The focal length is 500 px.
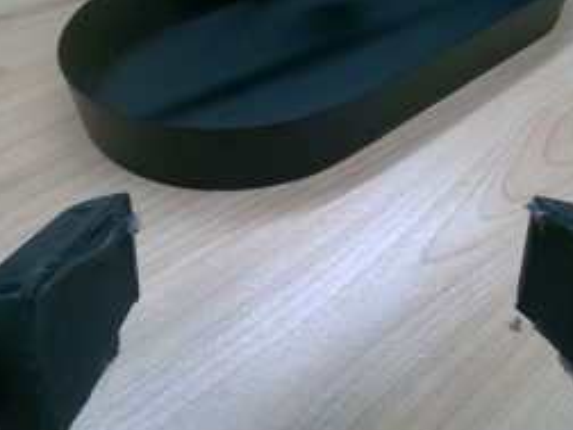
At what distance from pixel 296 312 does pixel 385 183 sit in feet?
0.22

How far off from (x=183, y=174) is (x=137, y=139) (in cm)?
2.1

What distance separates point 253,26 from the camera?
0.27m

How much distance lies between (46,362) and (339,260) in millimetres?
113

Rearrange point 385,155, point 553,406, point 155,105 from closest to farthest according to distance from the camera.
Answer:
point 553,406 < point 385,155 < point 155,105

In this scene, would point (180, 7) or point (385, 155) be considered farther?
point (180, 7)

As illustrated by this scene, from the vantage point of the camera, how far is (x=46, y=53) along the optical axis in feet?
0.86

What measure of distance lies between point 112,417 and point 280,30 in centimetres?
21.1

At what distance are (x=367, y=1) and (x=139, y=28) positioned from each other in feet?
0.44

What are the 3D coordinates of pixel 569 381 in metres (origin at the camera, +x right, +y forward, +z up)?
(0.079, 0.140, -0.046)

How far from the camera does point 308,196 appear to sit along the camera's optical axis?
0.620 feet

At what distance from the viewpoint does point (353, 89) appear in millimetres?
233

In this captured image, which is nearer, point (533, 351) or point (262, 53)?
point (533, 351)

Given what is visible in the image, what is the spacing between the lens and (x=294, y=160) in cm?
18.7

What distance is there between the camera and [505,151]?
0.20 meters

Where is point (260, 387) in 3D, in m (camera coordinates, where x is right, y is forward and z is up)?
(-0.007, 0.141, -0.049)

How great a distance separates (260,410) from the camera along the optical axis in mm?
137

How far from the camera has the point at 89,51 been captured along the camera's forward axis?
9.23 inches

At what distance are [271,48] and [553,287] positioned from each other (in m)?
0.21

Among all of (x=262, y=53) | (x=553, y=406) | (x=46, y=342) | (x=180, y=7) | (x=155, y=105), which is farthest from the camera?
(x=180, y=7)

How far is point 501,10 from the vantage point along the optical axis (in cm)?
28.1

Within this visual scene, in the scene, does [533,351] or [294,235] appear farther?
[294,235]

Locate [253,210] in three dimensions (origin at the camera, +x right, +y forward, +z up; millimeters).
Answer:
(-12, 185, 2)
